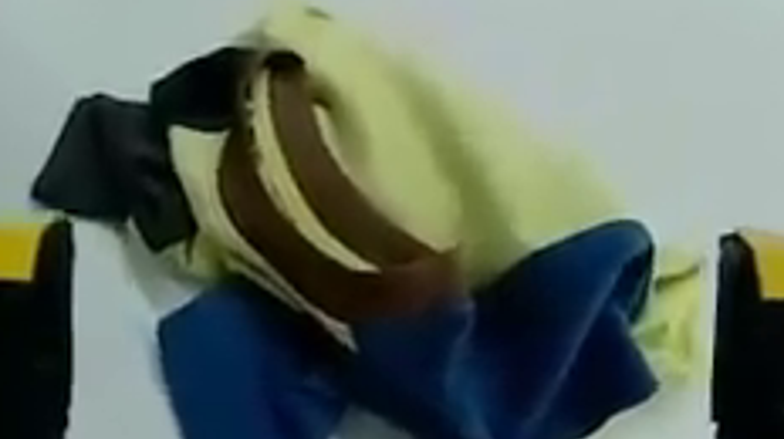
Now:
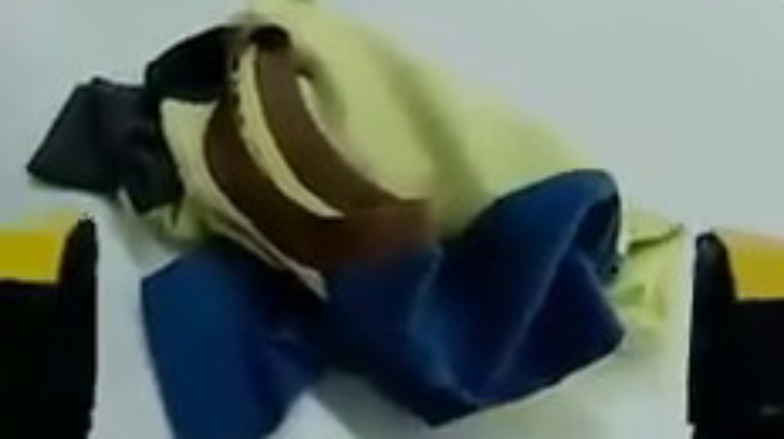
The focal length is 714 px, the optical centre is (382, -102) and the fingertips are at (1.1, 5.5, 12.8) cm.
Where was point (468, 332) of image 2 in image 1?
[501, 388]
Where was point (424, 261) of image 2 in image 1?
[458, 317]
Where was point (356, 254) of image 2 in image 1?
[387, 308]
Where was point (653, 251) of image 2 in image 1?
[680, 287]
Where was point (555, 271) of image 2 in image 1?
[591, 325]
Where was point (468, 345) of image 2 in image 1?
[502, 400]
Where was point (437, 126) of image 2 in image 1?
[464, 163]
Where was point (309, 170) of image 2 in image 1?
[331, 212]
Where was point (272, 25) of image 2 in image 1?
[286, 50]
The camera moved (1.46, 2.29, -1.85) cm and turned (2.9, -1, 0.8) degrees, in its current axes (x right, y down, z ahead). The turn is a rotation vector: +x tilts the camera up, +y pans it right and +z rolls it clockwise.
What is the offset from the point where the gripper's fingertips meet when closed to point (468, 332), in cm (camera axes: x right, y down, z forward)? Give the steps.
In image 1: (501, 388)
Lens distortion: too large to triangulate
Estimated depth ≈ 18.5 cm
Right of the camera ≈ 2.6 cm
Down from the camera ≈ 13.0 cm
From the fingertips = (right, down, depth) - fingertips = (2.6, 13.0, 18.5) - (1.1, 5.5, 12.8) = (1.5, 7.5, 5.7) cm
Between the fingers? no
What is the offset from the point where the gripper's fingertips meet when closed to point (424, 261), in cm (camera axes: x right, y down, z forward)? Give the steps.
In image 1: (458, 317)
Lens distortion: too large to triangulate
Estimated depth ≈ 19.7 cm
Right of the camera ≈ 1.3 cm
Down from the camera ≈ 11.0 cm
From the fingertips = (right, down, depth) - fingertips = (1.3, 11.0, 19.7) - (1.1, 5.5, 12.8) = (0.2, 5.5, 6.9) cm
Between the fingers? no
